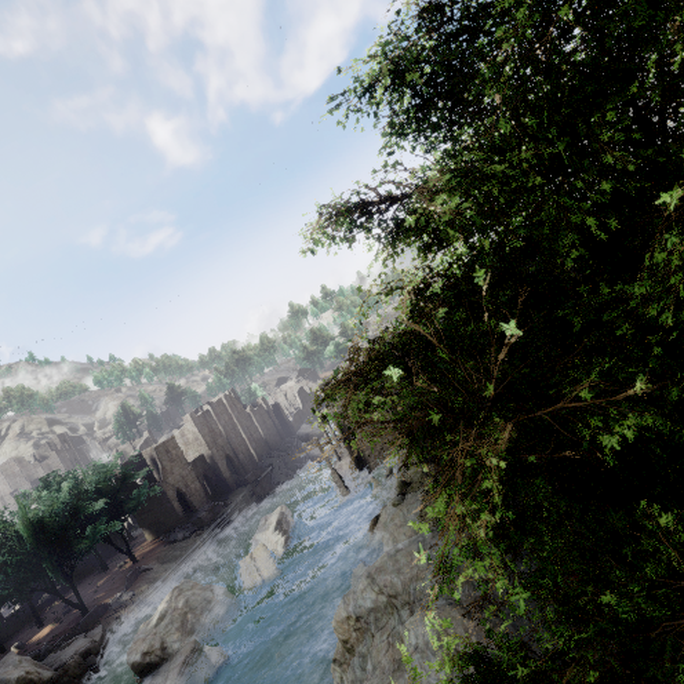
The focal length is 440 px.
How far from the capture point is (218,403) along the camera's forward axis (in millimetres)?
69196

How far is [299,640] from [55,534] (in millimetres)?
26003

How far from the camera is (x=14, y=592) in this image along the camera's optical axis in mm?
34541

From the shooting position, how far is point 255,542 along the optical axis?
38.1 m

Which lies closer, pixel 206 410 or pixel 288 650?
pixel 288 650

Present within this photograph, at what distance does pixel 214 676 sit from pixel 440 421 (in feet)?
90.0

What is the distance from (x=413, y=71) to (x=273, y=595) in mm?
32244

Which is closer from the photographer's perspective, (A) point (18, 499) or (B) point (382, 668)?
(B) point (382, 668)

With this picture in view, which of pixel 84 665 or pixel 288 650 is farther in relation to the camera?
pixel 84 665

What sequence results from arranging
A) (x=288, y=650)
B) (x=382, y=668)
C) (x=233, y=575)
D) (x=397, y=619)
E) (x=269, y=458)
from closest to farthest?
1. (x=382, y=668)
2. (x=397, y=619)
3. (x=288, y=650)
4. (x=233, y=575)
5. (x=269, y=458)

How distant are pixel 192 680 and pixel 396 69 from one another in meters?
28.5

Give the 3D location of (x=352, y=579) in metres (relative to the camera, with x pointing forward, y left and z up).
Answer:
(24.45, -0.56, -13.34)

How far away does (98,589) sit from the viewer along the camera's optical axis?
43067mm

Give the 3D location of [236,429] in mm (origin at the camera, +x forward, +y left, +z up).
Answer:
(70205, 16988, -14251)

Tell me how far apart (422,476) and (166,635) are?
18.9 meters

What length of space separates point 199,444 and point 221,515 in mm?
12053

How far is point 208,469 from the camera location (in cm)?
6190

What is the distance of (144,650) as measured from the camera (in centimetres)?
2476

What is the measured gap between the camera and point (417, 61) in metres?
5.48

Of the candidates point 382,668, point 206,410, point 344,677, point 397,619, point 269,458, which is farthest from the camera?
point 269,458

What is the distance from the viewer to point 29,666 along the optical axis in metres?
27.0

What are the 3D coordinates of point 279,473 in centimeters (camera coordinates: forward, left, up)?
(6403, 922, -1944)

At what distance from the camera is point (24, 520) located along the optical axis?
34.1 metres
